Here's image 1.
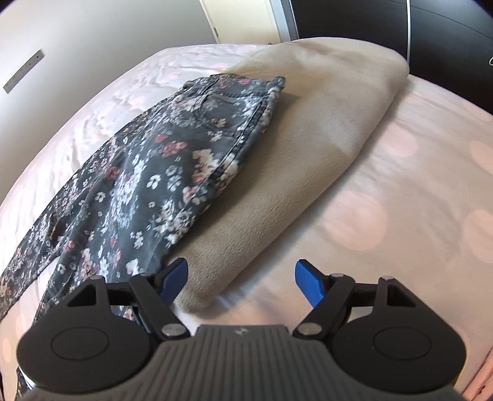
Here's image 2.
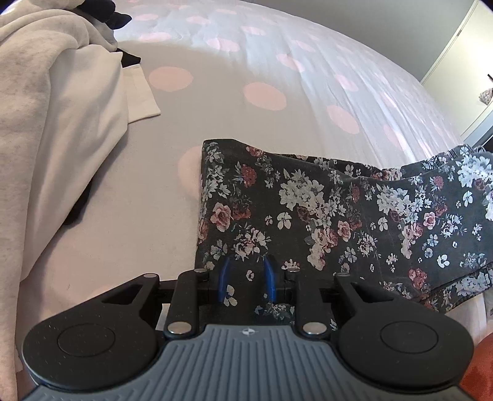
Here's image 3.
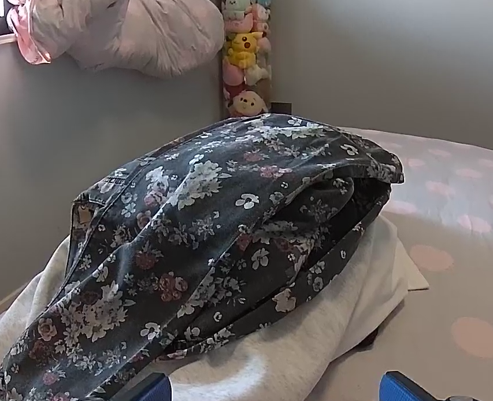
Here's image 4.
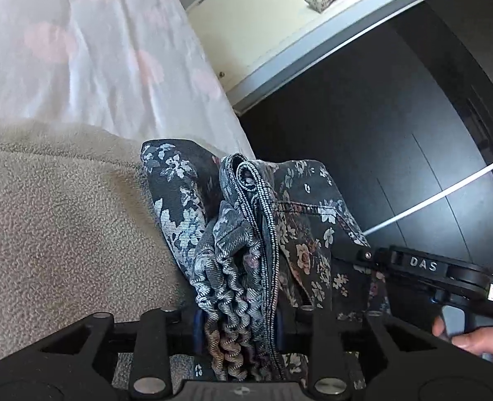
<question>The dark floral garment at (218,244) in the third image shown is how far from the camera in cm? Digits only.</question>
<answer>34.9</answer>
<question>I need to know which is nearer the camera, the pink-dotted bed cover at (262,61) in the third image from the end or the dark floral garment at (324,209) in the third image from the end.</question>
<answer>dark floral garment</answer>
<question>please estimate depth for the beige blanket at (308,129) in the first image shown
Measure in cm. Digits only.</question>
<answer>24.4</answer>
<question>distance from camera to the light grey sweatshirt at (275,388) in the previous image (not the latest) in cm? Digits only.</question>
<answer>31.1</answer>
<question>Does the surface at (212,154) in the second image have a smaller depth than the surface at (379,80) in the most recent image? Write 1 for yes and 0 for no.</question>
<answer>1</answer>
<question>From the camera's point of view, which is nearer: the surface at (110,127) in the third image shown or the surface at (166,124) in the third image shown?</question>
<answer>surface at (110,127) in the third image shown</answer>
